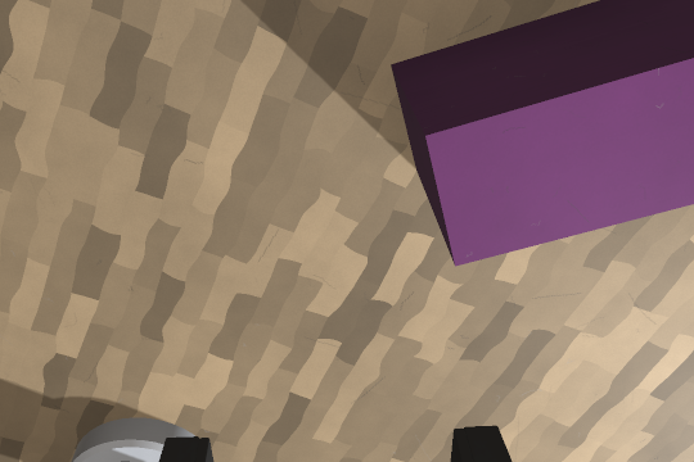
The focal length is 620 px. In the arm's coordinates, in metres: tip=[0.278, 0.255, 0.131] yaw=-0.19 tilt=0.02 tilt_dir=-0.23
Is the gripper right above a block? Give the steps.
Block: pixel (567, 122)
Where the gripper would land: (308, 79)
Gap right in the image ~ 0.082 m
Gap up in the image ~ 0.007 m (measured parallel to the ground, though from here the point appears below the landing spot)
Image right, in the arm's axes = (cos(yaw), sin(yaw)) = (cos(-0.19), sin(-0.19)) = (0.982, -0.189)
Image up, in the arm's axes = (-sin(yaw), cos(yaw)) = (0.189, 0.982)
Move = gap right * image right + gap up * image up = 0.082 * (0.982, -0.189) + 0.007 * (0.189, 0.982) = (0.082, -0.009) m
New position = tip + move = (0.278, 0.255) + (0.082, -0.009) = (0.360, 0.246) m
Length of the move = sqrt(0.082**2 + (-0.009)**2) = 0.082 m
Lined up (within 0.02 m)? 0.082 >= 0.02, so no
